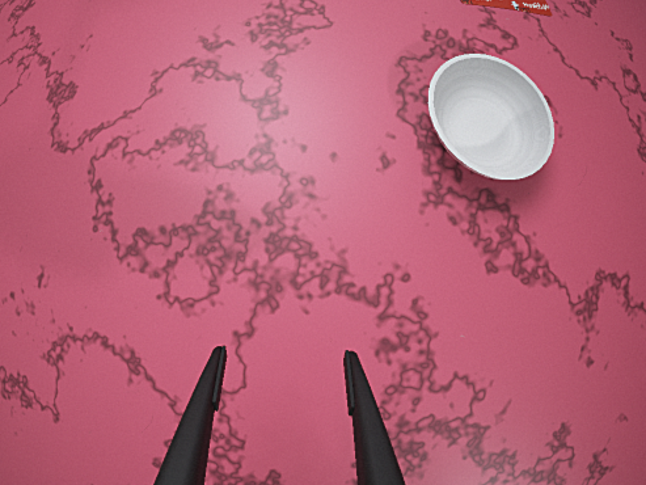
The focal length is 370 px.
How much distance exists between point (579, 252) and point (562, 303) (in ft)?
0.119

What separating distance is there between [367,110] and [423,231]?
0.267 feet

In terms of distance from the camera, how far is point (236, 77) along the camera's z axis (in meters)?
0.225

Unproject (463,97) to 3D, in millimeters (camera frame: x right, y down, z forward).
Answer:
(90, -93, 214)

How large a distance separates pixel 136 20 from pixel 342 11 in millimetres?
165

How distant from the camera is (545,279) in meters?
0.203

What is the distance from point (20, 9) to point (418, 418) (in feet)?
1.758

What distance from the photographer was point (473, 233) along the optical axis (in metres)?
0.208

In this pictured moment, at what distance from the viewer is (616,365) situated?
0.193m

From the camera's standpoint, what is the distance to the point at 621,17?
9.01 inches

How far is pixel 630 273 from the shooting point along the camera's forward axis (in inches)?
7.91

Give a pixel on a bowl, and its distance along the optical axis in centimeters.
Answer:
(490, 117), 21.3 centimeters

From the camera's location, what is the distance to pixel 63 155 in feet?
0.735

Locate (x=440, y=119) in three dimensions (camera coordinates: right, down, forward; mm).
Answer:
(71, -74, 207)

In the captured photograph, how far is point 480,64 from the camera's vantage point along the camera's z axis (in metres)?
0.198
